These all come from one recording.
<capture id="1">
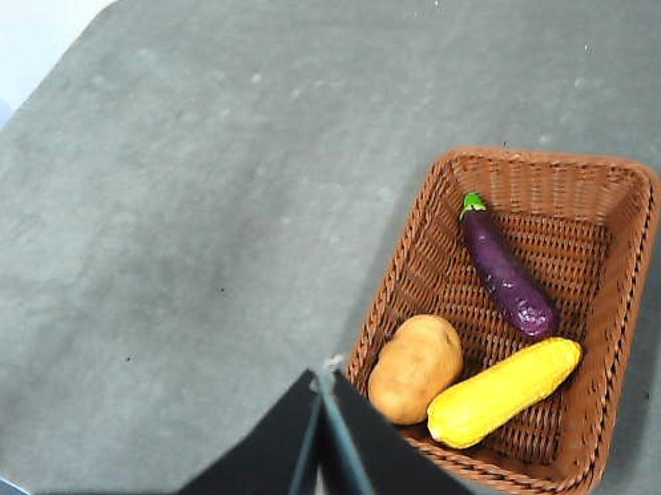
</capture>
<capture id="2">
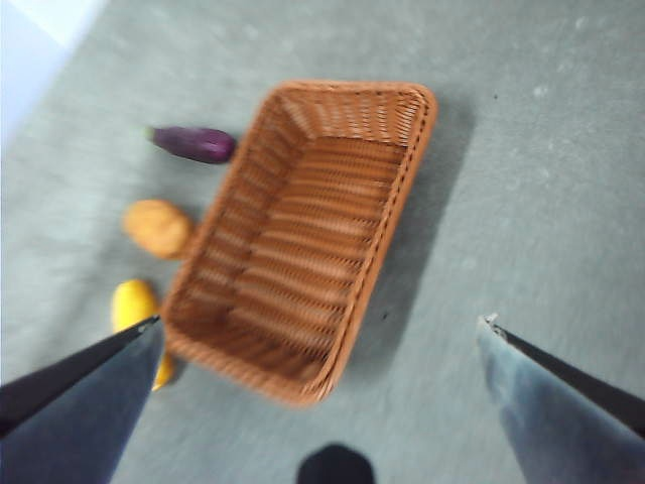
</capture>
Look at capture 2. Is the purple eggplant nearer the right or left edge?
left
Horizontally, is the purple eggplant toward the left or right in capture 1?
right
